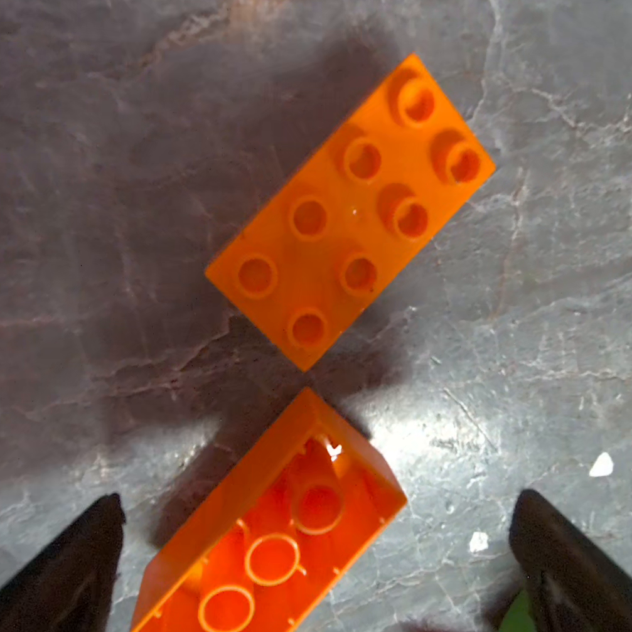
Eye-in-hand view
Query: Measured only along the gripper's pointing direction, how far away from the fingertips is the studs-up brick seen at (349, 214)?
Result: Along the tool axis, the studs-up brick seen at (349, 214) sits beyond the tool tip by 2.8 centimetres.
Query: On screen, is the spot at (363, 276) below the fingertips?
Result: No.
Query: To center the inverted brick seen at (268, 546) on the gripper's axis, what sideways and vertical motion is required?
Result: The end effector points straight at the inverted brick seen at (268, 546) after shifting 1.1 centimetres to the left and 1.5 centimetres down.
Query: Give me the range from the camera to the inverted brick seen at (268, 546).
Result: The inverted brick seen at (268, 546) is at a depth of 10.4 centimetres.
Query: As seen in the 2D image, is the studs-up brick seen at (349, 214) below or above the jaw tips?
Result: In the 2D image, the studs-up brick seen at (349, 214) is above the jaw tips.
